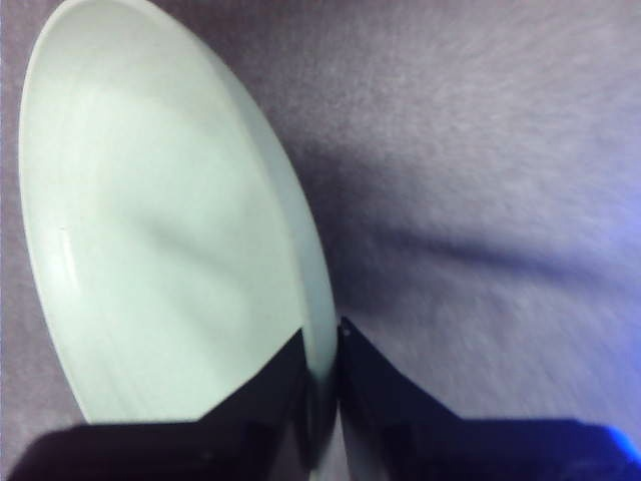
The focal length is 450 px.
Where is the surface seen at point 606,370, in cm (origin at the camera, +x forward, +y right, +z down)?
(15.0, 9.2, 4.2)

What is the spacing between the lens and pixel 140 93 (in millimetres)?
160

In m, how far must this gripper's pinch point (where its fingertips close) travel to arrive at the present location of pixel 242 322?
0.049

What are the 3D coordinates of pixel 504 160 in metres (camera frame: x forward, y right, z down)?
(0.151, 0.058, -0.027)

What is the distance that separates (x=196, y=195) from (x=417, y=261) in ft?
0.275

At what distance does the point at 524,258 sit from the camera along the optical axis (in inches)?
6.05

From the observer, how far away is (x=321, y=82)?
0.170m

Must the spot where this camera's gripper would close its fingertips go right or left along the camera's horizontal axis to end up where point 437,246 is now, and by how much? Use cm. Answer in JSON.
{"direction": "right", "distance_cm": 3.9}

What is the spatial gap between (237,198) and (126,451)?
10.5 centimetres

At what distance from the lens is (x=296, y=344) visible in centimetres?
11.1

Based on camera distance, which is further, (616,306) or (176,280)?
(176,280)

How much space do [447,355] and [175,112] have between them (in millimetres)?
130

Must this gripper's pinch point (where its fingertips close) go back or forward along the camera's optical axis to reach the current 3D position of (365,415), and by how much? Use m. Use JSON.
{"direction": "back", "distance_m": 0.051}

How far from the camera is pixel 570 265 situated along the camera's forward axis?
0.149 m

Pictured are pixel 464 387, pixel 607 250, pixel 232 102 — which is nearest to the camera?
pixel 232 102

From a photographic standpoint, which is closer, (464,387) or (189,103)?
(189,103)

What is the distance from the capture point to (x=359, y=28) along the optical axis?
0.531 feet

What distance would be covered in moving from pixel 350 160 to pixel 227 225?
0.051m

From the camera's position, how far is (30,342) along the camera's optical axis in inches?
10.57

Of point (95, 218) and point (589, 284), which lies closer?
point (589, 284)

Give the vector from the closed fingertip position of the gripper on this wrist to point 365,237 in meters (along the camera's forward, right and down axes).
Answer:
(0.041, 0.014, -0.028)

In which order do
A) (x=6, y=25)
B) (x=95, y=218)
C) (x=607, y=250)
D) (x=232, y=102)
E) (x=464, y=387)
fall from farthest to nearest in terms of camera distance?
(x=6, y=25)
(x=95, y=218)
(x=464, y=387)
(x=607, y=250)
(x=232, y=102)

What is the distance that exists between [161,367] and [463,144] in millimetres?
157

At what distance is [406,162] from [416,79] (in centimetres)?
2.8

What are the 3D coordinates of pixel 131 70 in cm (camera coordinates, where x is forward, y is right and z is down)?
(15.5, -6.6, -5.8)

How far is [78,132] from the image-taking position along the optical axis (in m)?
0.188

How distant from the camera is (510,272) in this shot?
156 mm
